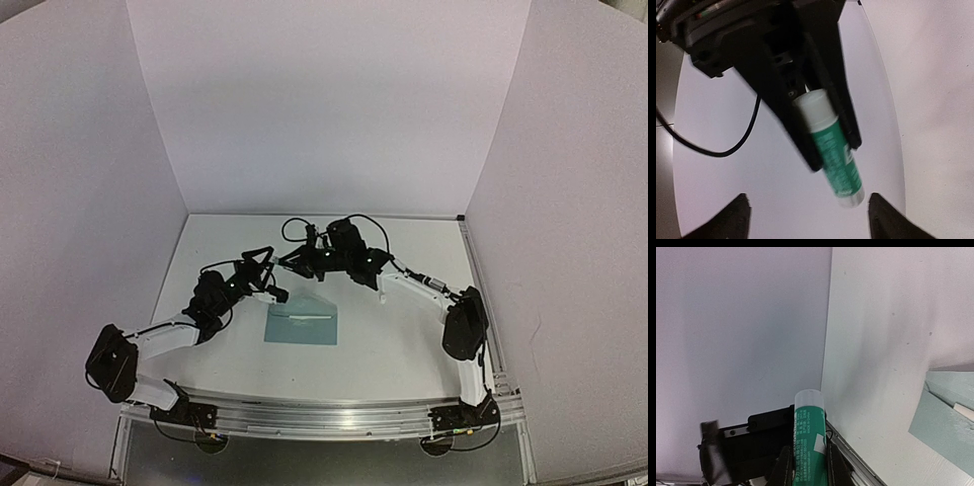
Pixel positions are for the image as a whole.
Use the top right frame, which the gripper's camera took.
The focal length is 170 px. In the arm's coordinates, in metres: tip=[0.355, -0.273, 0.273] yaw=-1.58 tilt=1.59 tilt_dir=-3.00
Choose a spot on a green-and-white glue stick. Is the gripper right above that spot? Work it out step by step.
Green-and-white glue stick: at (841, 177)
Where the gripper would land: (848, 200)
Error right in the image ≈ -0.021 m
Error up in the image ≈ -0.004 m
Image right, in the arm's axes = (cos(yaw), sin(yaw)) = (cos(-1.58), sin(-1.58)) = (-0.009, -1.000)
Image up, in the arm's axes = (-sin(yaw), cos(yaw)) = (1.000, -0.009)
Move = error right × image right + error up × image up = -0.021 × (-0.009, -1.000) + (-0.004) × (1.000, -0.009) = (-0.004, 0.021) m
New position = tip + move = (0.355, -0.273) + (-0.004, 0.021) = (0.351, -0.252) m
Length of the move = √((-0.004)² + 0.021²) = 0.021 m
Lined up (within 0.02 m)? 0.021 ≥ 0.02, so no
